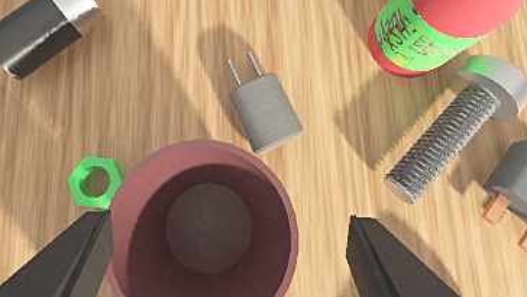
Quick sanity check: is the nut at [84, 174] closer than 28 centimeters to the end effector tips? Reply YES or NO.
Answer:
YES
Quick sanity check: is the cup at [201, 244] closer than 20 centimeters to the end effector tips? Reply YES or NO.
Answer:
YES
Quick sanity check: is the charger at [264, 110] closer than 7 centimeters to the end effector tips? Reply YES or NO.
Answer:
NO
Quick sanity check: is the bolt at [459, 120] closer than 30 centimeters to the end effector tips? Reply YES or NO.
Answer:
YES
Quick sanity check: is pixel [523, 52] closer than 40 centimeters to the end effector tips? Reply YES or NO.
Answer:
YES
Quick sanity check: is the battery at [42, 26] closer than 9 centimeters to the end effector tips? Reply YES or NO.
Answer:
NO
